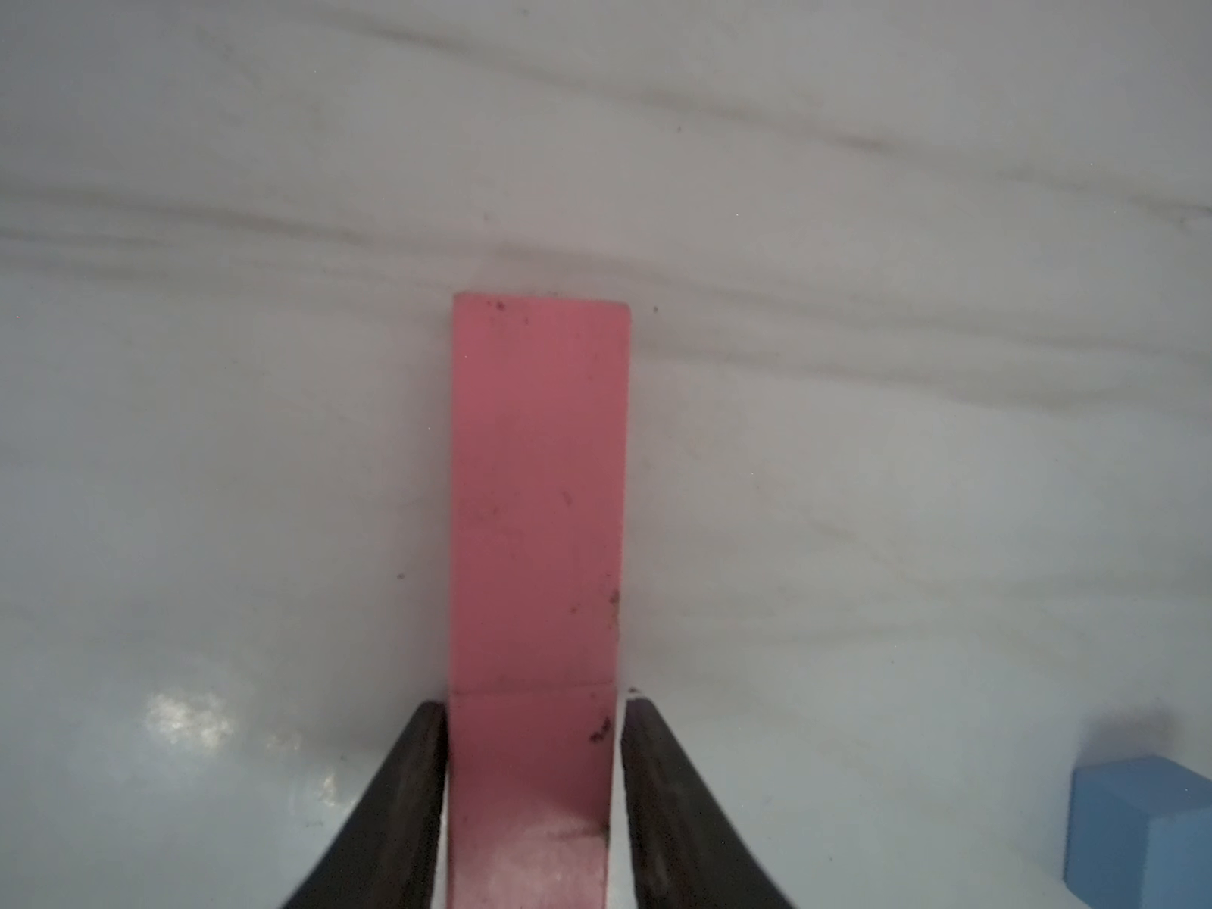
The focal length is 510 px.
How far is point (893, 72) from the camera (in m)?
0.100
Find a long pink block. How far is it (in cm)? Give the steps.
Position in the image: (538, 503)
Edge pixels: (450, 600), (619, 604)
Size in the image = sqrt((619 - 450)^2 + (604 - 600)^2) = 169 px
Actual size ≈ 2.7 cm
Depth = focal length * actual size / size in the image = 510 * 2.7 / 169 = 8.1 cm
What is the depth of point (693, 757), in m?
0.108
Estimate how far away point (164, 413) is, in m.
0.084
